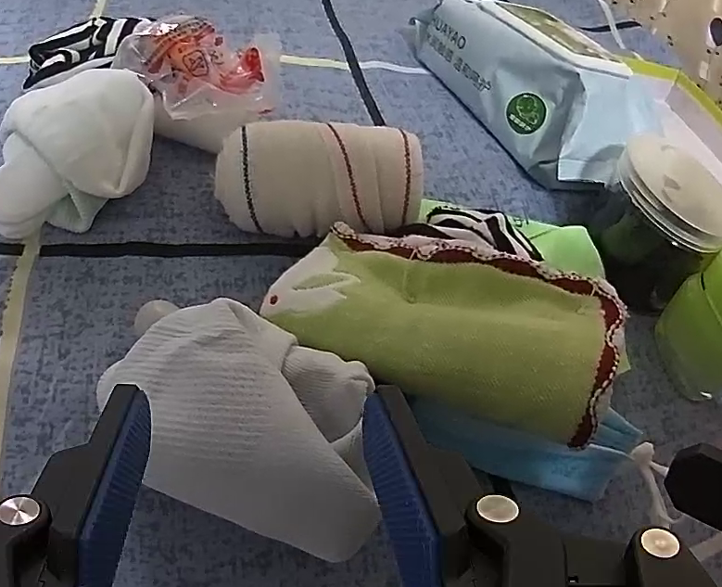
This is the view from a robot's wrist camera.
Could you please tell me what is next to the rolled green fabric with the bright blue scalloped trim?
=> The scalloped trim on the rolled green fabric is actually dark red and white rather than bright blue, and a white ribbed cloth lies to its left.
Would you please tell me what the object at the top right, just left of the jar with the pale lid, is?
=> It is a pale blue soft plastic package with a round green logo, which looks like a pack of wipes.
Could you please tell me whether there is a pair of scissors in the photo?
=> No, there are no scissors to be seen in the photo.
Which is closest to the camera between pixel (273, 422) and pixel (585, 487)?
=> Pixel (273, 422)
Which one is farther, camera-wise: pixel (81, 287) or the grey sock at (247, 423)?
=> Pixel (81, 287)
